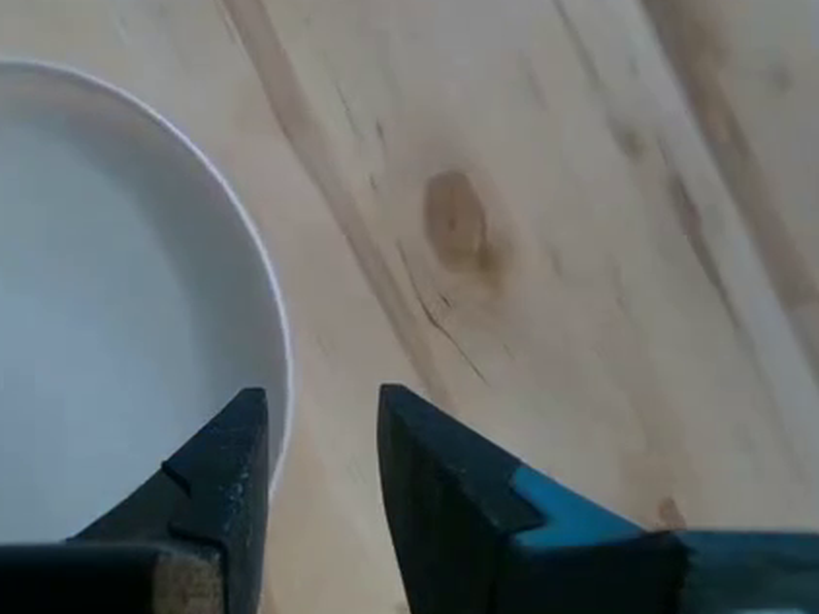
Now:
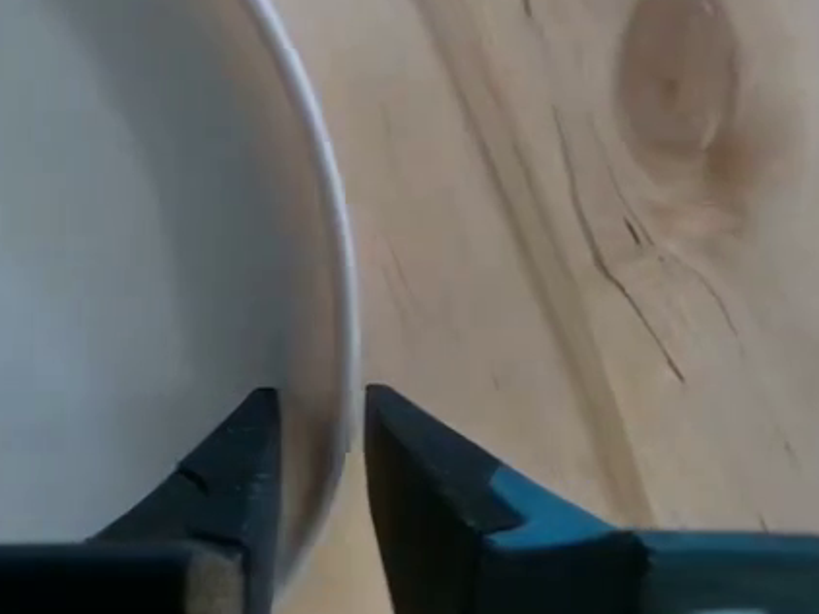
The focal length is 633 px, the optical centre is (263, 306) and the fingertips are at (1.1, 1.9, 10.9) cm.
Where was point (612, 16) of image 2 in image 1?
[417, 189]
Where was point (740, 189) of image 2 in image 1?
[496, 275]
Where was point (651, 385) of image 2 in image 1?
[467, 384]
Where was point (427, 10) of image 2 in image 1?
[323, 188]
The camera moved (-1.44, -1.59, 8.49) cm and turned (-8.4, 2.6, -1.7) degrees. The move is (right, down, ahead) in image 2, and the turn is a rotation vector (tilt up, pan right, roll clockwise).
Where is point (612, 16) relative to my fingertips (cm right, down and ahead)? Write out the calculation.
Same point in image 1: (417, 189)
Lens distortion: small
Without the rotation = (417, 189) rotated by (8.4, -2.6, 1.7) degrees = (397, 96)
Shift in x = 397 - 612 = -215 px
Pixels from centre = 397 - 263 = 134 px
Depth = (focal length × move right - pixels from centre × move ahead) / shift = (633 × (-1.44) - 134 × 8.49) / (-215) = (-911.52 - 1137.66) / (-215) = -2049.18 / (-215) = 9.5 cm
Right of the camera = (x - centre x) × depth / focal length = (612 - 263) × 9.5 / 633 = 5.2 cm
Down from the camera = (y - centre y) × depth / focal length = (16 - 306) × 9.5 / 633 = -4.4 cm
From the fingertips = (right, down, depth) - fingertips = (5.2, -4.4, 9.5) - (1.1, 1.9, 10.9) = (4.1, -6.3, -1.4) cm
Between the fingers? no
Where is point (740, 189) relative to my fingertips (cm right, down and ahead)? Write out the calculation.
Same point in image 1: (496, 275)
Lens distortion: small
Without the rotation = (496, 275) rotated by (8.4, -2.6, 1.7) degrees = (470, 188)
Shift in x = 470 - 740 = -270 px
Pixels from centre = 470 - 263 = 207 px
Depth = (focal length × move right - pixels from centre × move ahead) / shift = (633 × (-1.44) - 207 × 8.49) / (-270) = (-911.52 - 1757.43) / (-270) = -2668.95 / (-270) = 9.9 cm
Right of the camera ≈ 7.6 cm
Down from the camera ≈ -1.9 cm
From the fingertips = (right, down, depth) - fingertips = (7.6, -1.9, 9.9) - (1.1, 1.9, 10.9) = (6.5, -3.8, -1.0) cm
Between the fingers? no
